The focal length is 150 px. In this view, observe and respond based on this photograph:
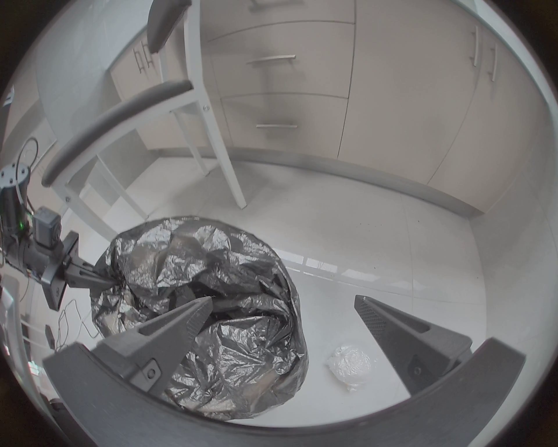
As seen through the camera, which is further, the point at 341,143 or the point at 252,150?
the point at 252,150

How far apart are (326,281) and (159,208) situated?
2.507 ft

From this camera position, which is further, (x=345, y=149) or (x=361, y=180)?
(x=361, y=180)

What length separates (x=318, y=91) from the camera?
1.134 feet

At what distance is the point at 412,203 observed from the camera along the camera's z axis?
0.51 metres

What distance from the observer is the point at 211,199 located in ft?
1.94

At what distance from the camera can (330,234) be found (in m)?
0.46

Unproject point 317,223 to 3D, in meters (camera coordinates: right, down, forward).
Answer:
(0.131, -0.001, 0.490)

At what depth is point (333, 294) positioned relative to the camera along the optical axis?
36.3 centimetres

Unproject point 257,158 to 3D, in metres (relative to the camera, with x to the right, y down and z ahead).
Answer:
(-0.102, -0.323, 0.705)

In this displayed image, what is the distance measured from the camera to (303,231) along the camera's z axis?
47.8 centimetres

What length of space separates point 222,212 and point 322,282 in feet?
1.37

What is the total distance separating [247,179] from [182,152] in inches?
22.86

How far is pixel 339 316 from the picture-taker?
0.33m

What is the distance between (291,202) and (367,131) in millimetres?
355

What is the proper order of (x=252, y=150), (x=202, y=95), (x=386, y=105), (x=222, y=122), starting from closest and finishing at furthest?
1. (x=202, y=95)
2. (x=386, y=105)
3. (x=222, y=122)
4. (x=252, y=150)

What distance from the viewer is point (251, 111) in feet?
1.51

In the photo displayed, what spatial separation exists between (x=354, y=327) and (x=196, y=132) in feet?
3.13

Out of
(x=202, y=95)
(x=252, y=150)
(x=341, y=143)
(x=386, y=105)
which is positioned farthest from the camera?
(x=252, y=150)

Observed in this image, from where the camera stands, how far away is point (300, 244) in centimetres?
45.4

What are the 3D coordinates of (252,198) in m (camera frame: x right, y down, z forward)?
(-0.102, -0.097, 0.574)

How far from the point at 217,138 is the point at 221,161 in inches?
2.52
